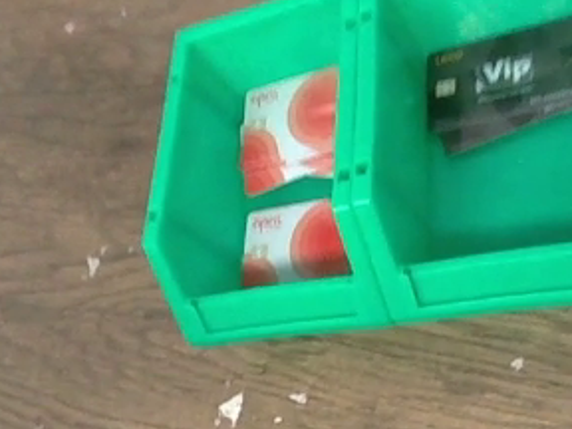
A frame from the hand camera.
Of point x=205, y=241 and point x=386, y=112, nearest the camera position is point x=386, y=112.
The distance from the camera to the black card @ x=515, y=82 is 42 centimetres.
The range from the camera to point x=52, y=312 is 53 centimetres.
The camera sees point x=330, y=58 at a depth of 47 centimetres.
